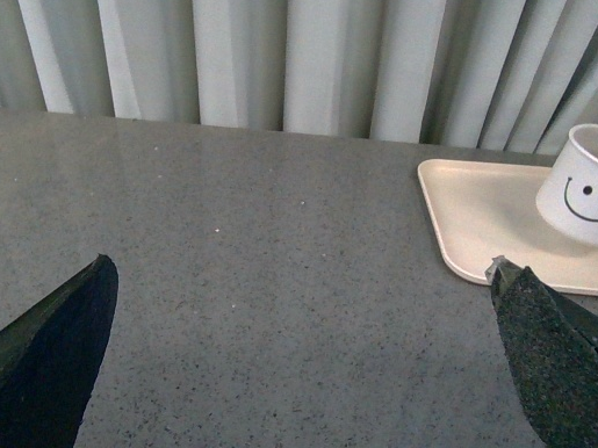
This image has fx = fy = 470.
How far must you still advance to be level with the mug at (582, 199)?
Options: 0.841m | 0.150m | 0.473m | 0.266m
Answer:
0.266m
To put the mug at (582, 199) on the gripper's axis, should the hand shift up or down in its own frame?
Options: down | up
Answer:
down
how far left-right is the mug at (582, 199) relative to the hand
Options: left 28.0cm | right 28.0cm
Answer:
right 28.0cm
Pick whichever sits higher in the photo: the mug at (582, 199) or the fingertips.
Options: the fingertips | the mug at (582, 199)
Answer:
the mug at (582, 199)
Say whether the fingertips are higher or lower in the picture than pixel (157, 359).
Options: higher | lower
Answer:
higher
